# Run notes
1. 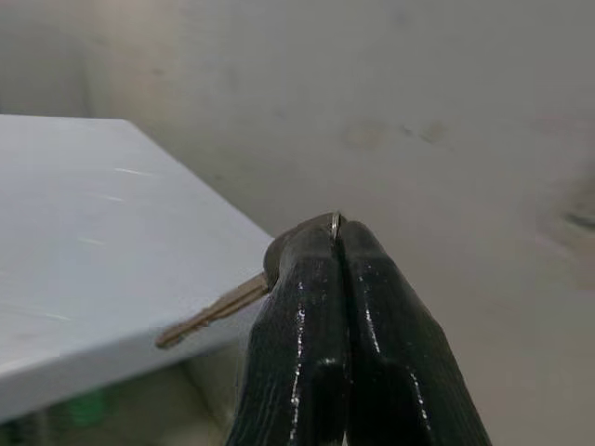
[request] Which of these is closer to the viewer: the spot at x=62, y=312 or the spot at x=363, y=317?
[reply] The spot at x=363, y=317.
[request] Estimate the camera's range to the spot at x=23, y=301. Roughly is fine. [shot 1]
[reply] That's 306 millimetres.
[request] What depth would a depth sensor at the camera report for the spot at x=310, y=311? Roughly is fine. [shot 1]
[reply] It's 63 millimetres away.
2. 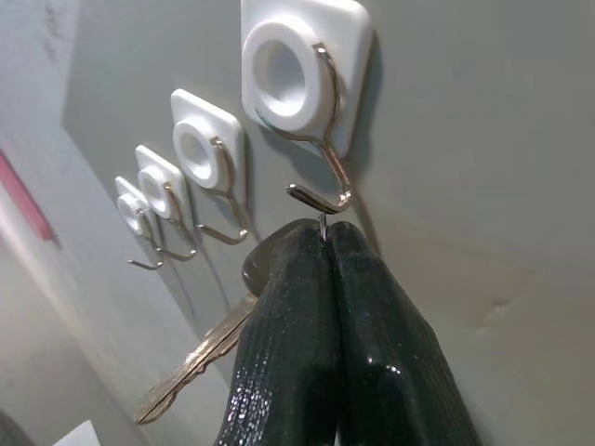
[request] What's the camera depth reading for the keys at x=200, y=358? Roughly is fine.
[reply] I'd say 103 millimetres.
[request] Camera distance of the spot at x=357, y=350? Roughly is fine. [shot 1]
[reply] 61 millimetres, roughly.
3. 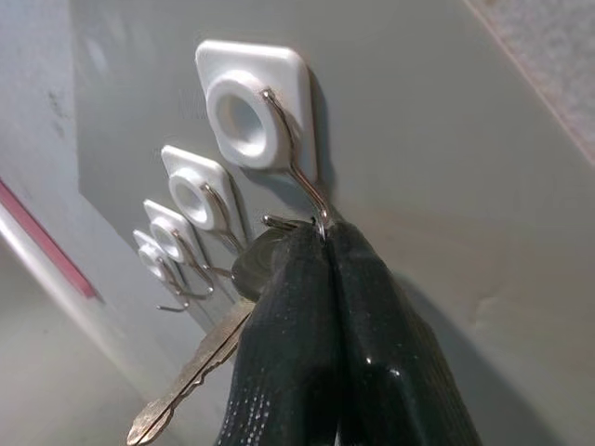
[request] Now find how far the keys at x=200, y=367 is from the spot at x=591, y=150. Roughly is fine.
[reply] Roughly 100 millimetres.
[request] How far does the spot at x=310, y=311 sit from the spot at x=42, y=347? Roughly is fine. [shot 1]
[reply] Approximately 282 millimetres.
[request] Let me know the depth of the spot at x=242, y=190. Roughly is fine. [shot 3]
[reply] Depth: 154 millimetres.
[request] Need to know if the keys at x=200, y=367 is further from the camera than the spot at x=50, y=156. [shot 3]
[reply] No
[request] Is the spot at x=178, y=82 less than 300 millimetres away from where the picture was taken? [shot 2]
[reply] Yes
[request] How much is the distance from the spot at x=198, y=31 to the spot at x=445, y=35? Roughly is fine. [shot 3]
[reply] 79 millimetres
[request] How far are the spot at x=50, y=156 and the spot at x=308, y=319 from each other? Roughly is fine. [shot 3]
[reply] The distance is about 352 millimetres.
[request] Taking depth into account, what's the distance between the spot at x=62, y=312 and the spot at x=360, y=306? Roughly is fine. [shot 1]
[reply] Approximately 314 millimetres.
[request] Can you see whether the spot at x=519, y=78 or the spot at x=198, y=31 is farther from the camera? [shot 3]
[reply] I think the spot at x=198, y=31.
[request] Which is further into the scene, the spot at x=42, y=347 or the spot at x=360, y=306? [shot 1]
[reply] The spot at x=42, y=347, it's more distant.
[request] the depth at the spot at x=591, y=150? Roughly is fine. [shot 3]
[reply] Somewhere near 68 millimetres.
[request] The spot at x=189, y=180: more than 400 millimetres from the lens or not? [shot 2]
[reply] No
